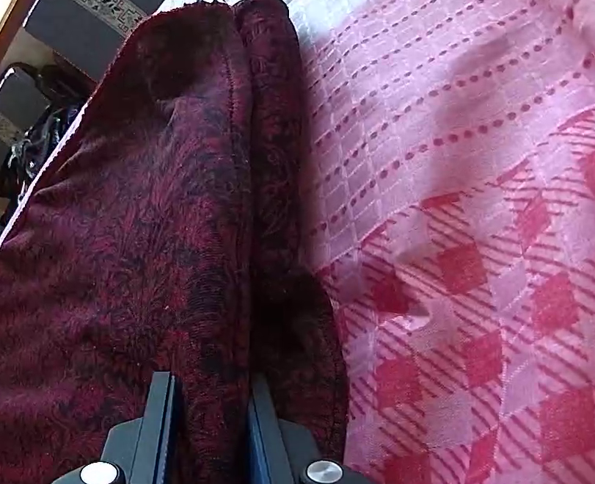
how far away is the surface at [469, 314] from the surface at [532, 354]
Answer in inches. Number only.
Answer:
0.9
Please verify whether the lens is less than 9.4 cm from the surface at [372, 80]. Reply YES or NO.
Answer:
NO
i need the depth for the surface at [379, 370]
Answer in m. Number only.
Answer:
0.124
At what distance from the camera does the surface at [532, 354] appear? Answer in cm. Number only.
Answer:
9.5
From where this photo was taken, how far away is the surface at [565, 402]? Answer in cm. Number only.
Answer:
8.3
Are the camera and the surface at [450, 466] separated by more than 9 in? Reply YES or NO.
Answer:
NO
